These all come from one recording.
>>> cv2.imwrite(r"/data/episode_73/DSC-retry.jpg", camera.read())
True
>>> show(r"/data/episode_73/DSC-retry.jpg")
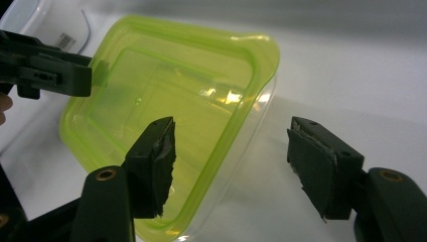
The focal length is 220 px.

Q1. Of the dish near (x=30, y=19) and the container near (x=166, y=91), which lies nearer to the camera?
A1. container

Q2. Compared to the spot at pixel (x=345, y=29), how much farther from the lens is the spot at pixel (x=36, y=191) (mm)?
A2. 118

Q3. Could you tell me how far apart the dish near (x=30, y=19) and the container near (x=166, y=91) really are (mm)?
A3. 207

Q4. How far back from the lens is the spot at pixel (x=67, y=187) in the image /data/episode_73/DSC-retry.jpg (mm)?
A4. 227

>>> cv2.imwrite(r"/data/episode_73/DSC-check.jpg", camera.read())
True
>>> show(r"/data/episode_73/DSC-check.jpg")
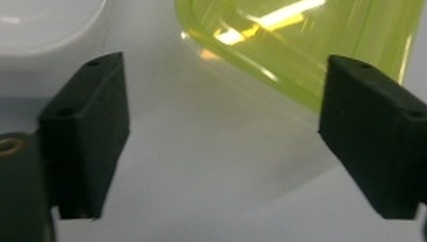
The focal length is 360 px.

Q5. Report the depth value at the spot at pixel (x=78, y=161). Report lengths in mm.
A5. 77

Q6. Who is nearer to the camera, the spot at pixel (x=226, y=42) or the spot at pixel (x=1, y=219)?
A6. spot at pixel (x=1, y=219)

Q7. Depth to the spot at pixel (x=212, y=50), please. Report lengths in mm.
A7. 183

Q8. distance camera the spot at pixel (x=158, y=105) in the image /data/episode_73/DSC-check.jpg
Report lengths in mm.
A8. 180

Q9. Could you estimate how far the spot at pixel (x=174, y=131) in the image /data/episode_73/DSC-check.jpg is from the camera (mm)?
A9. 179

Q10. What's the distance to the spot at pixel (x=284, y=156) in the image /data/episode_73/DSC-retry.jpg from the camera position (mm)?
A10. 131

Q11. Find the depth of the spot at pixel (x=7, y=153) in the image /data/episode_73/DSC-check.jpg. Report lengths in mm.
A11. 70

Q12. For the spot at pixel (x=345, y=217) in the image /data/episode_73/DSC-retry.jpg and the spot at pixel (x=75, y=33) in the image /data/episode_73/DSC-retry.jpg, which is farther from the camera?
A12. spot at pixel (x=75, y=33) in the image /data/episode_73/DSC-retry.jpg

